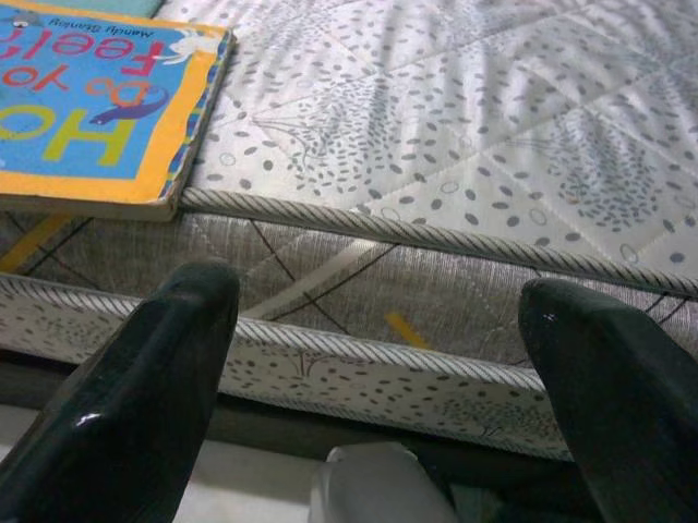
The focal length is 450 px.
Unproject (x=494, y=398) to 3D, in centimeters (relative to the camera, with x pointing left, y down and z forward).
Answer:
(-8.6, 8.3, 27.0)

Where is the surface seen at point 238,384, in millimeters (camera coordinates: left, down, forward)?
(91, 96, 347)

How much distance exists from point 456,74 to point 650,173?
14.2 cm

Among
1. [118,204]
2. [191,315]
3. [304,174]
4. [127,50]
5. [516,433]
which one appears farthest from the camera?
[516,433]

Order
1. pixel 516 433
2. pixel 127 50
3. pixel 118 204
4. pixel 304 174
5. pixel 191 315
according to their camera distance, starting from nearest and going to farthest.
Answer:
1. pixel 191 315
2. pixel 118 204
3. pixel 304 174
4. pixel 127 50
5. pixel 516 433

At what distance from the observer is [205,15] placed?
1.123ft

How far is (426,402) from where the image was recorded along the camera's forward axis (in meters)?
0.306

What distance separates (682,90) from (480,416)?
278 millimetres

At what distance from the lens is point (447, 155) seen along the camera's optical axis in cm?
26.2

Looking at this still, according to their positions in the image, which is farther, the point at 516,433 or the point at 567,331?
the point at 516,433

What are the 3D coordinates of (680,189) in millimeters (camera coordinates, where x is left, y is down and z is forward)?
(-191, -43, 258)

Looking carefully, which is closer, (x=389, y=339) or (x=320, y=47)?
(x=389, y=339)

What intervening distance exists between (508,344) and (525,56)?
230mm

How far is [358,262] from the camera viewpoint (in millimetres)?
224

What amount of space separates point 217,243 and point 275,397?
0.587 ft

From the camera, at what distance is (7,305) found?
10.96 inches

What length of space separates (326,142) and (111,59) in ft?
0.498

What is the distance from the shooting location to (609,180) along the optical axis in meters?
0.257

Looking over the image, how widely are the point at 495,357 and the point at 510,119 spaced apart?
154 millimetres

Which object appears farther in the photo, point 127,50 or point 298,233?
point 127,50

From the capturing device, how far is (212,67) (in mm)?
289

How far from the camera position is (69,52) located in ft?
0.911

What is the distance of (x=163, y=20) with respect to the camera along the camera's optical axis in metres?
0.317
